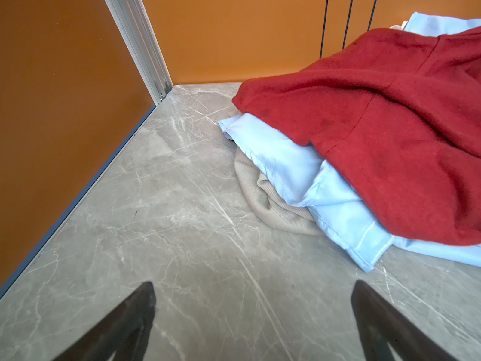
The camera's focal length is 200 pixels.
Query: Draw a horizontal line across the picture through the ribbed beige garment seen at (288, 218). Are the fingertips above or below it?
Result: Below
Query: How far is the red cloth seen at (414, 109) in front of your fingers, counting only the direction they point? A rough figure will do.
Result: Roughly 11 centimeters
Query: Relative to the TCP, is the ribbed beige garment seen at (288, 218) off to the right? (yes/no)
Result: Yes
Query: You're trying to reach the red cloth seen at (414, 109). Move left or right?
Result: Right
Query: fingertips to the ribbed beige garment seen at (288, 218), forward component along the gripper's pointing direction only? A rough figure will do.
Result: Roughly 8 centimeters
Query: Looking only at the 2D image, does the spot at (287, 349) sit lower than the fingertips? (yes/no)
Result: Yes
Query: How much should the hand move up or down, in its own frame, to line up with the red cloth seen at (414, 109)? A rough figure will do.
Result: Up 6 centimeters
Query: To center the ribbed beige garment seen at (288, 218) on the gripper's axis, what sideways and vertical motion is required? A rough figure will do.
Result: Right 3 centimeters, down 2 centimeters
